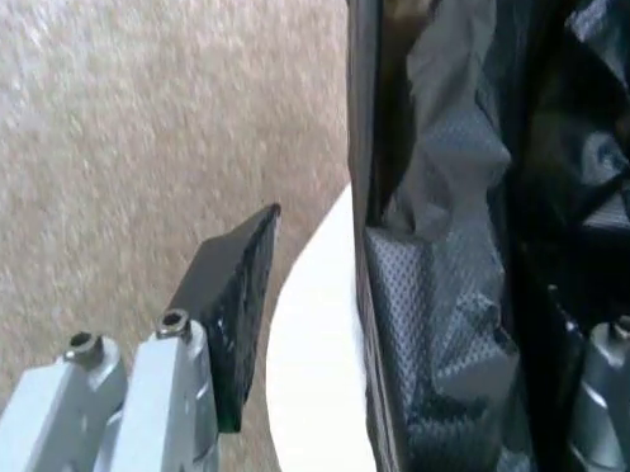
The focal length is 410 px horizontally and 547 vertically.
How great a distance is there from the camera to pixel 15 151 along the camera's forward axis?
28.9 cm

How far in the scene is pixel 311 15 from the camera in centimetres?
38.8

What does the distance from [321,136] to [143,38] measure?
0.504 feet

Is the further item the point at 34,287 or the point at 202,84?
the point at 202,84

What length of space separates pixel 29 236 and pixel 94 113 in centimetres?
7.7

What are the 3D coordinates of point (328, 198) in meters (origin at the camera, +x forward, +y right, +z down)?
(0.356, 0.013, -0.024)

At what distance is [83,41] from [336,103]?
204 mm

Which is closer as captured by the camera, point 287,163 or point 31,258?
point 31,258

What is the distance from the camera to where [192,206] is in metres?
0.32

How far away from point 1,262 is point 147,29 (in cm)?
16.3

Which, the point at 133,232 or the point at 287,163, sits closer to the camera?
the point at 133,232

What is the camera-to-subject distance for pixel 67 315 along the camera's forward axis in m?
0.28

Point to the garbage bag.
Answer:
(446,245)

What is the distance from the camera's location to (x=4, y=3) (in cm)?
30.4

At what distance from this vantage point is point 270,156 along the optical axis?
348 millimetres

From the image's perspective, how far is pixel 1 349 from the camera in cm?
26.6

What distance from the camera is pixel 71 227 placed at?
292mm

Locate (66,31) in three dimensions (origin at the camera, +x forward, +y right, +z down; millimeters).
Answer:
(315, -183, -113)
